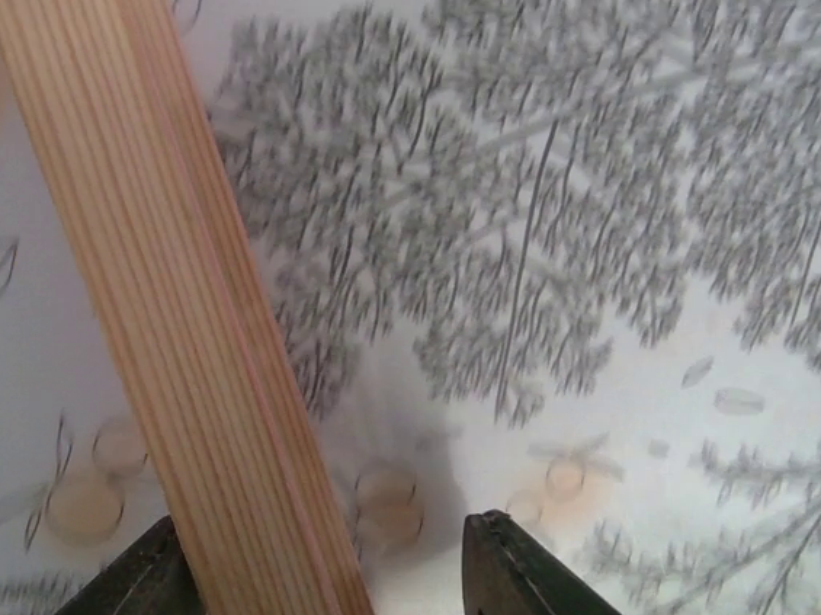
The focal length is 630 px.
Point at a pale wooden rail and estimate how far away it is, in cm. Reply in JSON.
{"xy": [103, 86], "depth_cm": 7.8}
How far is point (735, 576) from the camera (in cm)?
10.9
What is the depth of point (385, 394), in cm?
9.9
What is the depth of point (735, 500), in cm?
10.8
